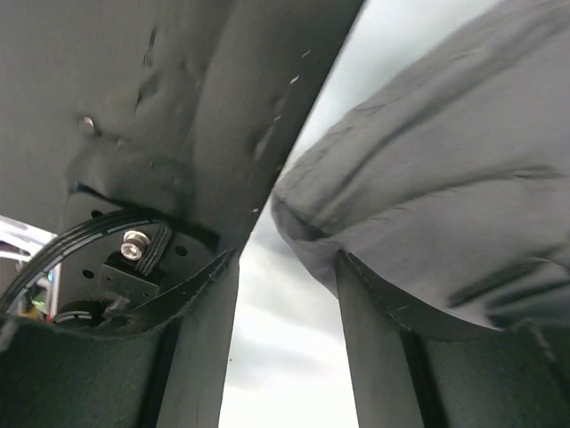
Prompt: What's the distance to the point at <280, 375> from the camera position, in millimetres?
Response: 246 millimetres

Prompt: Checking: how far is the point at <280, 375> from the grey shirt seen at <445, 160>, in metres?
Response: 0.188 metres

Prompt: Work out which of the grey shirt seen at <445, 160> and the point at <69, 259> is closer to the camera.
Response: the grey shirt seen at <445, 160>

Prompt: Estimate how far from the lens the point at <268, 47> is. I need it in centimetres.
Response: 13.1 centimetres

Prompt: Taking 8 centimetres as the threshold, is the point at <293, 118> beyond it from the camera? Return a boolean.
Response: true

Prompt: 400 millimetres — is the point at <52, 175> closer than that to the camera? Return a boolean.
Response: true

